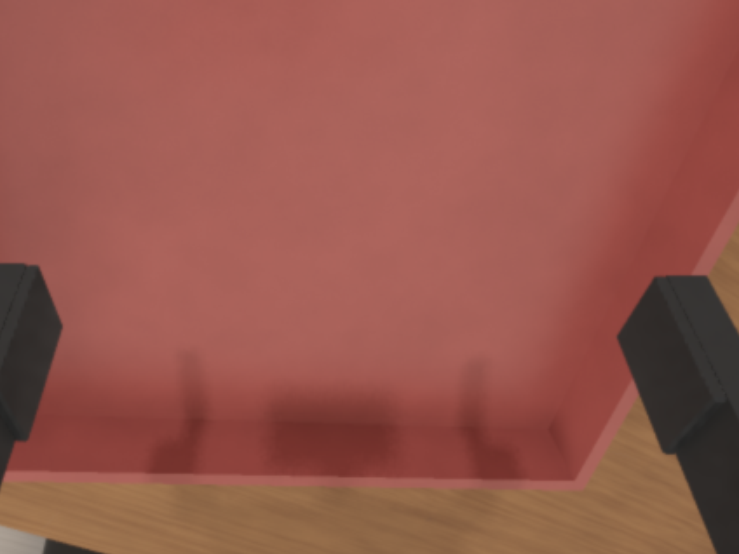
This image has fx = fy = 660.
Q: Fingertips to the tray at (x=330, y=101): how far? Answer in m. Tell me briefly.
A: Measured from the fingertips, the tray at (x=330, y=101) is 0.12 m away.
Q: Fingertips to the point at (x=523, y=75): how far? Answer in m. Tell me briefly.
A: Measured from the fingertips, the point at (x=523, y=75) is 0.15 m away.
